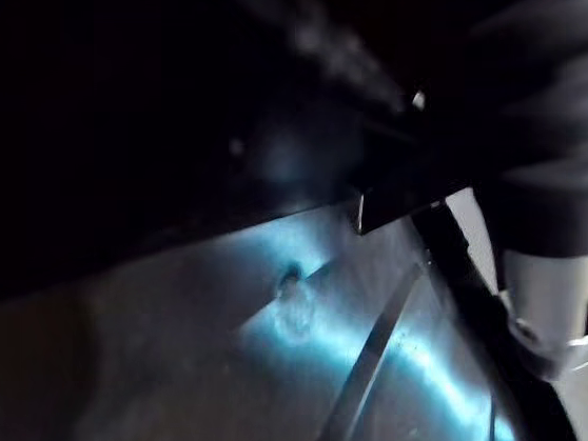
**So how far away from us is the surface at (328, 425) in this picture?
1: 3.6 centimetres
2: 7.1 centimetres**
2: 7.1 centimetres

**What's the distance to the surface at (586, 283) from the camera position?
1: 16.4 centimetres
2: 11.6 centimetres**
1: 16.4 centimetres

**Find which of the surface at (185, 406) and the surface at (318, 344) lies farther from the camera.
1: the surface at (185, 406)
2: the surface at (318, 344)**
2: the surface at (318, 344)

